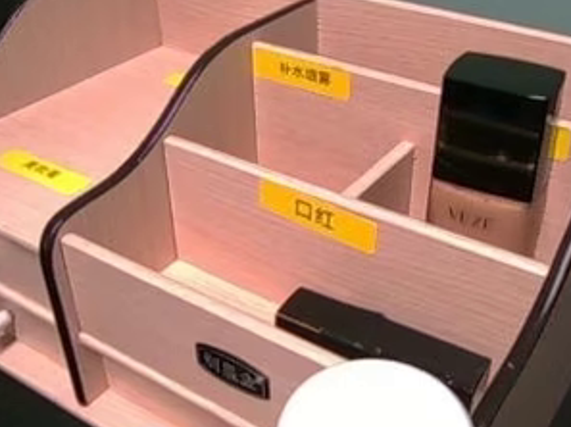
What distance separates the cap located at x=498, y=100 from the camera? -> Approx. 24.8 centimeters.
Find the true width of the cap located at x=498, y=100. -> Approx. 3.6 centimeters.
